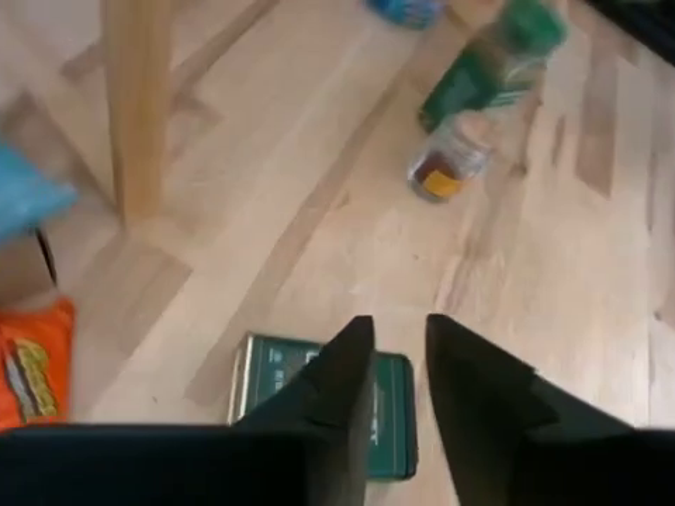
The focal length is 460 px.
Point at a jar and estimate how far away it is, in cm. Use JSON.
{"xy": [456, 153], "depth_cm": 29.2}
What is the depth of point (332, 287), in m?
0.27
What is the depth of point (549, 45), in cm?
28.2
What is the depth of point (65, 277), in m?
0.22
